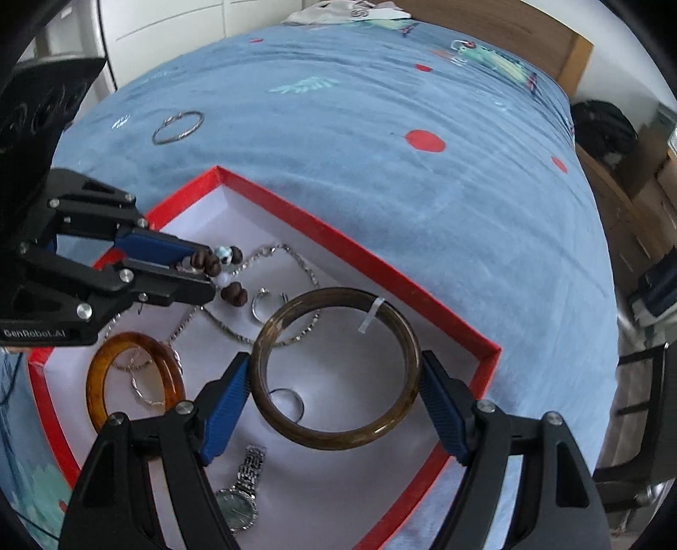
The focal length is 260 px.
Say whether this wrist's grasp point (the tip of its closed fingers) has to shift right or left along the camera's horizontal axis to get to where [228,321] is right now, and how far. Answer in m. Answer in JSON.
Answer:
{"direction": "left", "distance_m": 0.060}

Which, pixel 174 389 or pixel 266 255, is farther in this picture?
pixel 266 255

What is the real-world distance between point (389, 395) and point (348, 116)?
0.886 ft

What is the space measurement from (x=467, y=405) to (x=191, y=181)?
0.19 m

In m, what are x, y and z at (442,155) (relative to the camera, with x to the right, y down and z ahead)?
(0.106, -0.127, 0.219)

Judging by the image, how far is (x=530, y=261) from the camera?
0.16m

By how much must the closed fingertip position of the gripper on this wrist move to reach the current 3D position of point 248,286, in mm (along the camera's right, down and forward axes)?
(-51, -36, 16)

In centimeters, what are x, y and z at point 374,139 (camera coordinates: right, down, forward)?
(3.8, -14.1, 22.2)

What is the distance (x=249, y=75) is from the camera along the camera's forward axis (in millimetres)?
310

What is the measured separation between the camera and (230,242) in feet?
0.52

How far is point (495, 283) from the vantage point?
0.483ft

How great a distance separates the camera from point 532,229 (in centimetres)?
18.1

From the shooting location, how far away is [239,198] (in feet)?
0.51

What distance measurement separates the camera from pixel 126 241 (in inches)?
4.01

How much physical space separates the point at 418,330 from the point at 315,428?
0.07 meters

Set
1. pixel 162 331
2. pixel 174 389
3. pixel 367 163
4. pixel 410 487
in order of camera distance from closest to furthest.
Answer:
pixel 410 487 < pixel 174 389 < pixel 162 331 < pixel 367 163

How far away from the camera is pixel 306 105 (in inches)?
10.02

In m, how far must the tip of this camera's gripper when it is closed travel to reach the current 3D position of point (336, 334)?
0.01

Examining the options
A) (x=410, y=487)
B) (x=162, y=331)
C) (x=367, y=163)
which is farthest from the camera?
(x=367, y=163)

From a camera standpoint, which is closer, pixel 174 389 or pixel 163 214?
pixel 174 389

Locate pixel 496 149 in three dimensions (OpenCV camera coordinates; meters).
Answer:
(0.206, -0.173, 0.250)

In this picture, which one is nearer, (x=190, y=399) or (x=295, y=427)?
(x=295, y=427)

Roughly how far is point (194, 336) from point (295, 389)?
0.06 meters

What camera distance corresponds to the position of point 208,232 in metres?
0.16

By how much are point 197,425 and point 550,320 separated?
21.2cm

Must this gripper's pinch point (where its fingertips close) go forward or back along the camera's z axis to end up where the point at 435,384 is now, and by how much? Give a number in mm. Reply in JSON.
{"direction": "back", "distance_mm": 44}

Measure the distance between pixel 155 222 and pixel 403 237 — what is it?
0.16 metres
